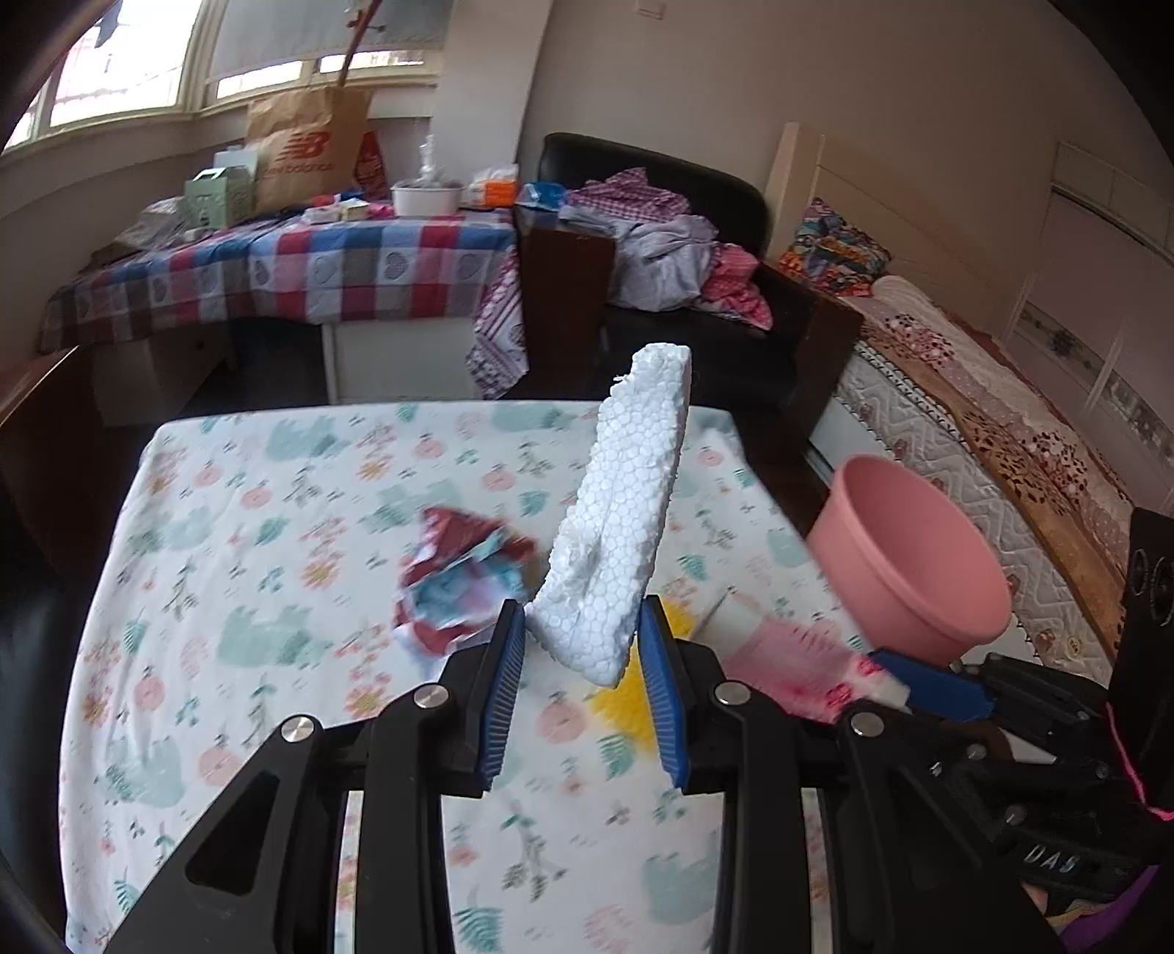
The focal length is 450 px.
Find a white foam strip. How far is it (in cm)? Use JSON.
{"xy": [585, 607], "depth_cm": 11.7}
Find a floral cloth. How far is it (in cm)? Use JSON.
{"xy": [266, 534], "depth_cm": 22.6}
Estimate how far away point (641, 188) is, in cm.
109.0
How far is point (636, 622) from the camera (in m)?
0.114
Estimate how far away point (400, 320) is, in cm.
83.1
